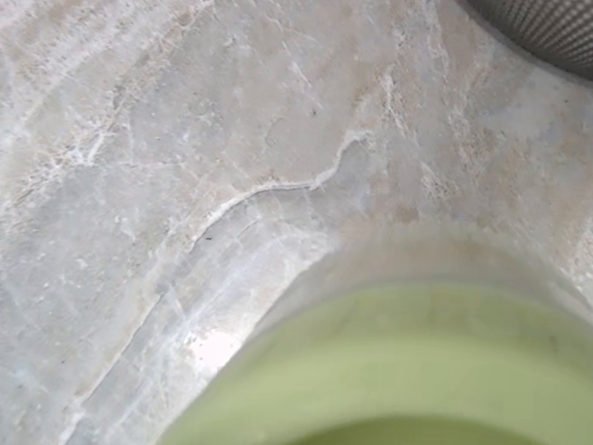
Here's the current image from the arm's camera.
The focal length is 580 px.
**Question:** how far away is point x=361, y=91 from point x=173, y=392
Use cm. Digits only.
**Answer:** 12.3

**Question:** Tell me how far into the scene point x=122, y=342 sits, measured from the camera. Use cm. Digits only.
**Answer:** 23.7

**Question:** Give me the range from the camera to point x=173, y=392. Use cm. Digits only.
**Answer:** 23.4

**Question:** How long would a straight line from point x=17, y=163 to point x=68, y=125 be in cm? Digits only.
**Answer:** 2.3

